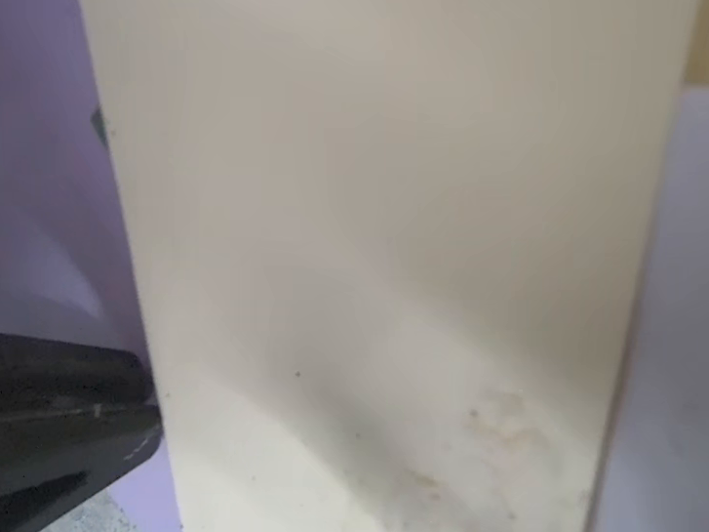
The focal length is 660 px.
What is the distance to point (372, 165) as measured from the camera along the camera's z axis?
8.6 cm

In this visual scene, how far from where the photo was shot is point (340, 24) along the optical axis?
83 mm

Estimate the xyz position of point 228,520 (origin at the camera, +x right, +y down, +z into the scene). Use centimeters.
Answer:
(-2.5, 4.7, 12.8)

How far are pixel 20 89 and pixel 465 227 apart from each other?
0.096 meters

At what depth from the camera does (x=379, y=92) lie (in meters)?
0.083

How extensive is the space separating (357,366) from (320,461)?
20 mm

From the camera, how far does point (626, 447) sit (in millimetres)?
78

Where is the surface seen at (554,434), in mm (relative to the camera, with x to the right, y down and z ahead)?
(25, 20, 84)

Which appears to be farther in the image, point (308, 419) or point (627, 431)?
point (308, 419)

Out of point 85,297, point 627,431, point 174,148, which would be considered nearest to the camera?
point 627,431

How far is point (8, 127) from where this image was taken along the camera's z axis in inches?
5.30

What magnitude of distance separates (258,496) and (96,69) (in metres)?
0.076

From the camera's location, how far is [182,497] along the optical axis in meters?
0.135

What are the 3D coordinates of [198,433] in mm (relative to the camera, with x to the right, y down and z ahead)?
(-30, 30, 125)

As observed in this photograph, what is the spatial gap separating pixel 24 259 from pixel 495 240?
0.364 ft

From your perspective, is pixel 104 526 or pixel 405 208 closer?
pixel 405 208

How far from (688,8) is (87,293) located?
11.7 centimetres

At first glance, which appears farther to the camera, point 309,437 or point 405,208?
point 309,437

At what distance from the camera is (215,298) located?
111mm

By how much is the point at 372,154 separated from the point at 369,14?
0.053ft

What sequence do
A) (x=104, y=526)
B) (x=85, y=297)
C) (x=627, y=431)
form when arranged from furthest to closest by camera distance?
(x=104, y=526), (x=85, y=297), (x=627, y=431)

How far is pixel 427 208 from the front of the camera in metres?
0.084

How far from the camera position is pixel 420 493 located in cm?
9.8
